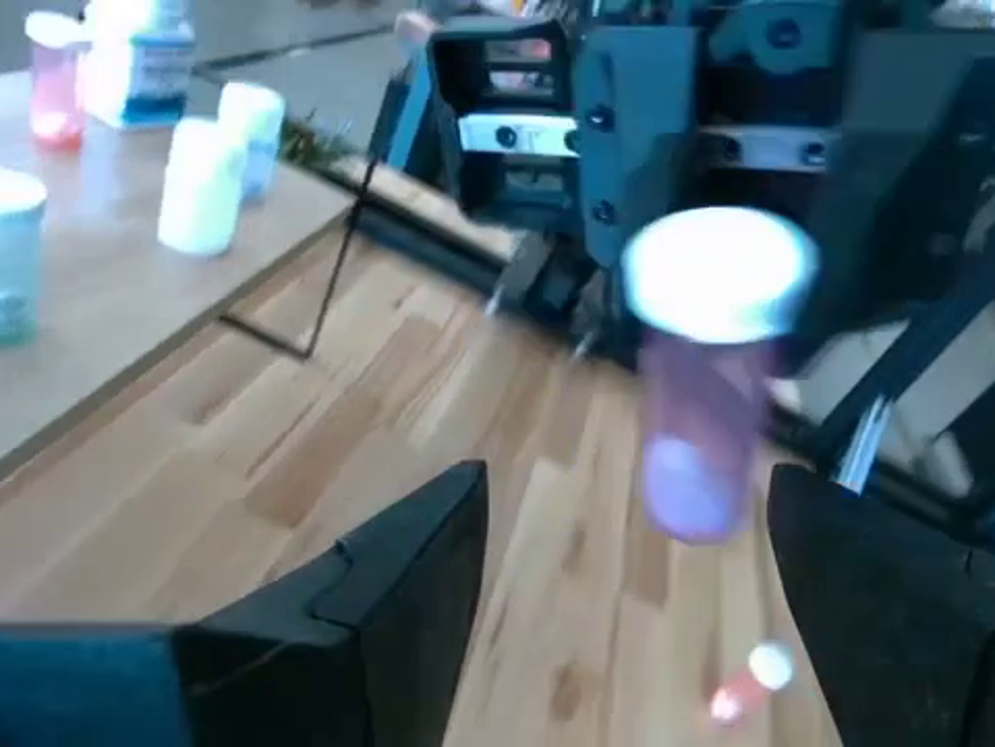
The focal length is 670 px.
**OK, so which way does the small pink bottle at <52, 30> need to be slid to line up with the gripper, left or right in this view?**
right

**Does the pink medicine bottle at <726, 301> lie within 2 cm of the gripper's aim line? (yes/no)**
no

**What is the depth of the pink medicine bottle at <726, 301> relative to the small pink bottle at <52, 30>, as seen from the camera: closer or farther?**
closer

**In the picture, does the path from the pink medicine bottle at <726, 301> to the small pink bottle at <52, 30> go down or up?**
up

